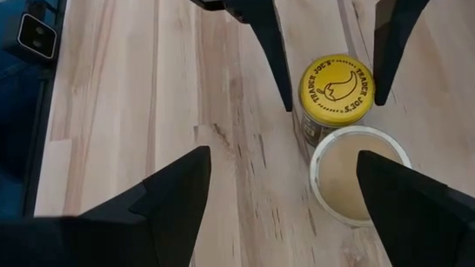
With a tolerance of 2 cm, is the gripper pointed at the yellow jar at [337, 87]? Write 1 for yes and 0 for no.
0
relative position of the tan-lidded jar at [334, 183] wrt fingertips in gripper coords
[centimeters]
3.4 cm to the right, 4.1 cm down, 4.5 cm forward
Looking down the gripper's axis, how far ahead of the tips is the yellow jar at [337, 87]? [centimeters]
8.2 cm
